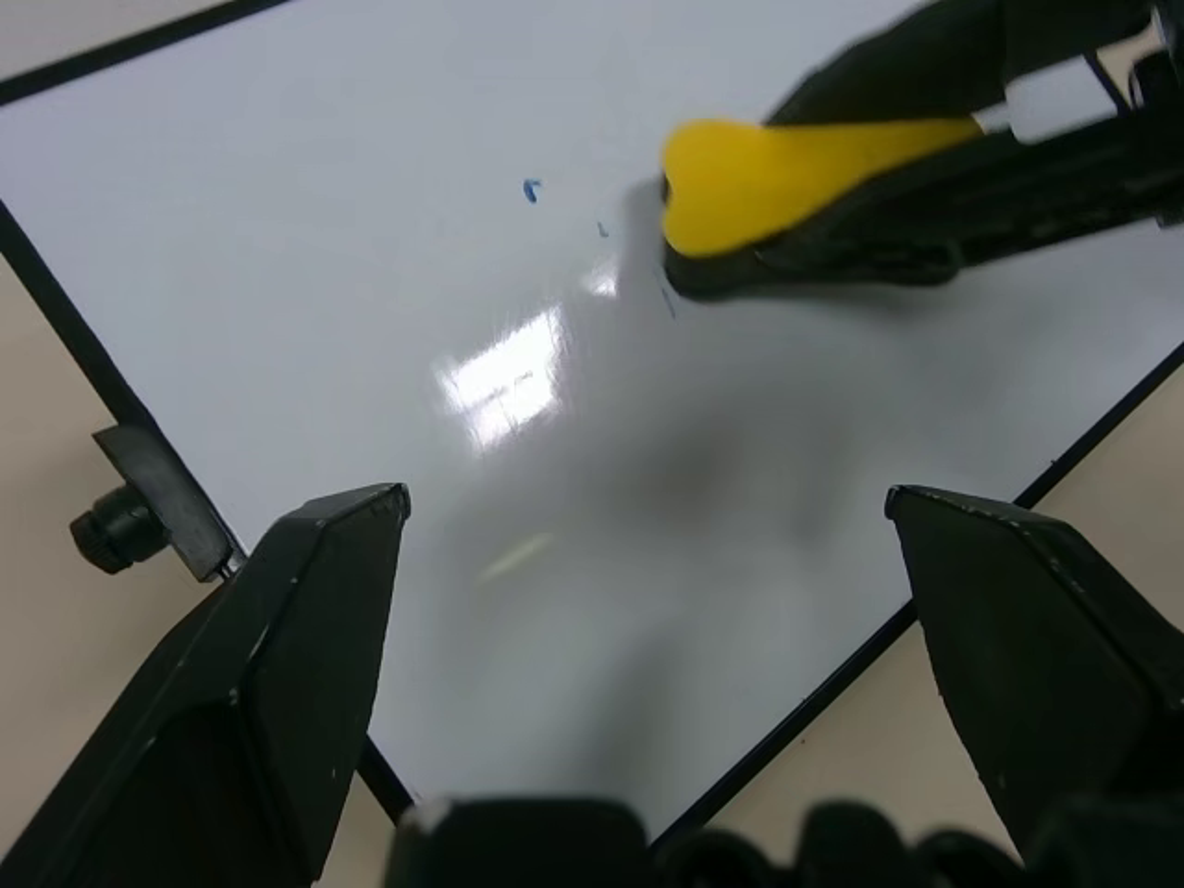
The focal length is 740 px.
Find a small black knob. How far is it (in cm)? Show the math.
Location: (117, 535)
Edge pixels: (84, 555), (150, 510)
Apparent size = sqrt((150 - 84)^2 + (555 - 510)^2) = 80 px
Actual size: about 1.3 cm
Depth = focal length * actual size / apparent size = 740 * 1.3 / 80 = 12.0 cm
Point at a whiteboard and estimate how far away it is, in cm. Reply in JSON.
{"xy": [282, 211], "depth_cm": 14.8}
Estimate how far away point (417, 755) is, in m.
0.134
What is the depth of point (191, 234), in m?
0.141
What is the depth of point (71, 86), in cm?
14.1
